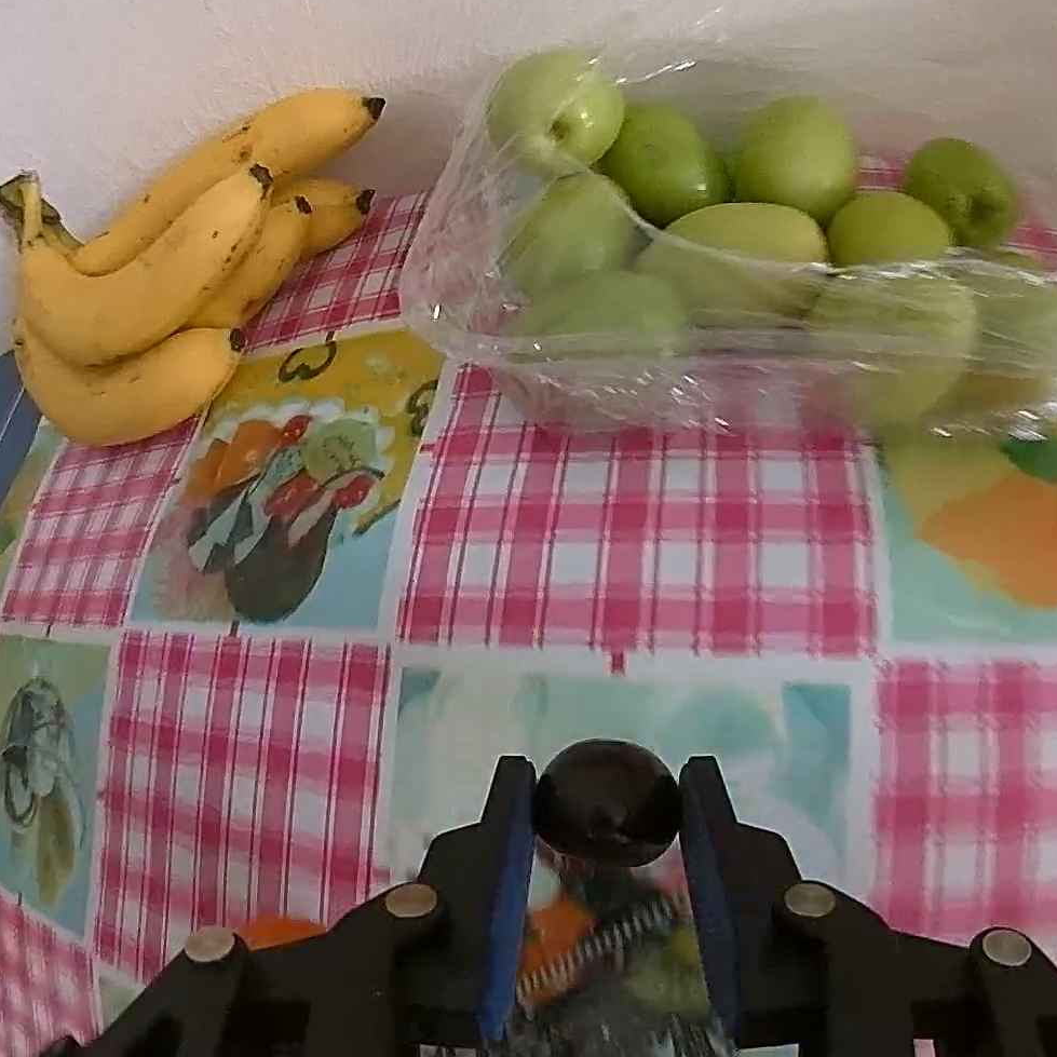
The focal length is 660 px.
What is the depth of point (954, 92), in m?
0.17
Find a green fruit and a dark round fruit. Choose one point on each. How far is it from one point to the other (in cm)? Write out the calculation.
Green fruit: pixel (797, 154), depth ≈ 16.0 cm
Dark round fruit: pixel (605, 802), depth ≈ 11.0 cm
Difference across the image ≈ 18.0 cm
Depth difference = 16.0 − 11.0 = 5.0 cm
Distance = √(difference across the image² + depth difference²) = √(18.0² + 5.0²) = 18.7 cm
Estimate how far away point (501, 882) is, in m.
0.09
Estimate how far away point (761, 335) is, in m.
0.12
